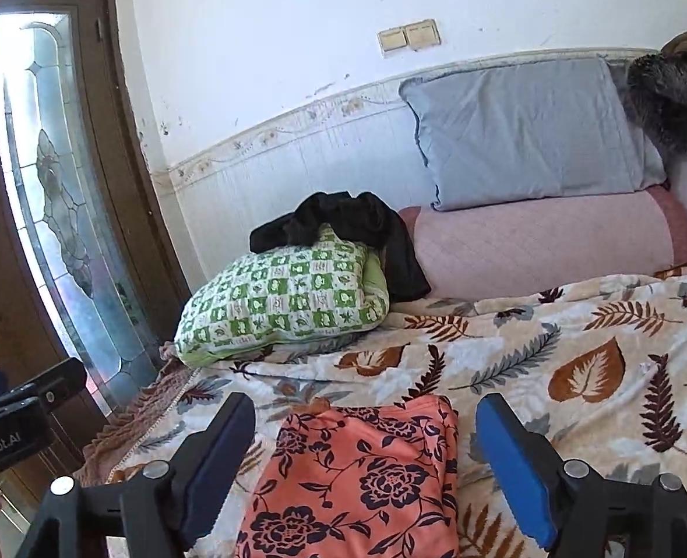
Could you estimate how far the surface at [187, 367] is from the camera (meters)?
Depth: 0.842 meters.
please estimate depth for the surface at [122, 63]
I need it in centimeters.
About 104.9 centimeters.
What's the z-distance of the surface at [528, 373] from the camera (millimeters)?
502 millimeters from the camera.
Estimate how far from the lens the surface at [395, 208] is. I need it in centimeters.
105.2 centimeters from the camera.
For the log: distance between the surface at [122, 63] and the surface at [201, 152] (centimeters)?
That's roughly 56.8 centimeters.
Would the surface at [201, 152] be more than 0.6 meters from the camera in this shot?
yes
